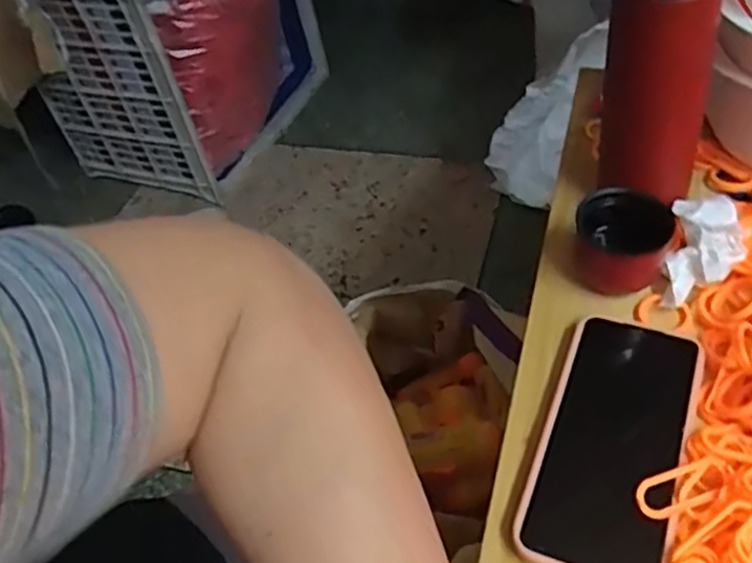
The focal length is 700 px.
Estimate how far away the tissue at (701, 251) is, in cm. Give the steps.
Opposite edges: (679, 199), (679, 306)
Actual span: about 7.4 cm
Apparent span = 306 - 199 = 107 px
Distance = focal length * actual span / apparent span = 700 * 7.4 / 107 = 48.4 cm
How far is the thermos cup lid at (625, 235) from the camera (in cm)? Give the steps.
Opposite edges: (620, 188), (620, 296)
Actual span: about 7.4 cm
Apparent span = 296 - 188 = 108 px
Distance = focal length * actual span / apparent span = 700 * 7.4 / 108 = 48.0 cm
